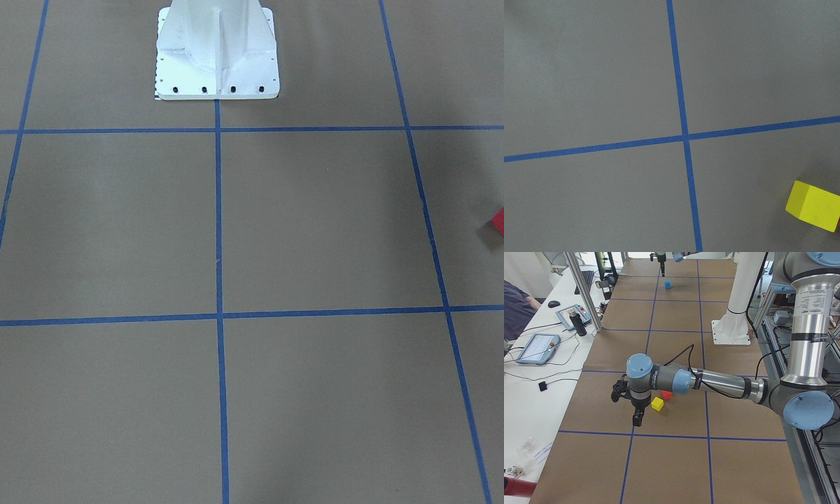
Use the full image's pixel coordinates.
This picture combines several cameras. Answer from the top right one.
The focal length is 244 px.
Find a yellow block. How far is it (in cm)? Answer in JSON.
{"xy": [814, 206], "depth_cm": 32.8}
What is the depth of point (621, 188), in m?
0.405
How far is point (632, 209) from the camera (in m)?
0.401
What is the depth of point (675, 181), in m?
0.398
